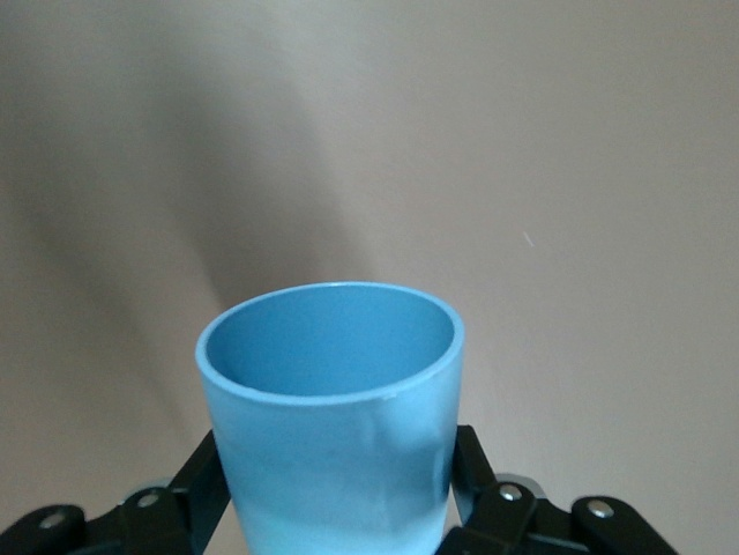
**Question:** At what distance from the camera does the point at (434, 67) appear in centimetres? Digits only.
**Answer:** 27.1

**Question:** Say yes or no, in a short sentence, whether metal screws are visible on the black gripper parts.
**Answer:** Yes, there are metal screws on the black gripper parts.

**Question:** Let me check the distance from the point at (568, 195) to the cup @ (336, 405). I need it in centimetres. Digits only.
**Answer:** 24.4

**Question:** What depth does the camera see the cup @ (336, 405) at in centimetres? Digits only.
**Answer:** 10.8

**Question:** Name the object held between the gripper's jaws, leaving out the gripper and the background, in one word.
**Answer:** Cup

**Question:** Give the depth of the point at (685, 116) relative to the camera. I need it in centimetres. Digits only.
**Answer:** 29.3

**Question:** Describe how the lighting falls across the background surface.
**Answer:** The light is soft and uneven, with blurry darker shadows on the left side.

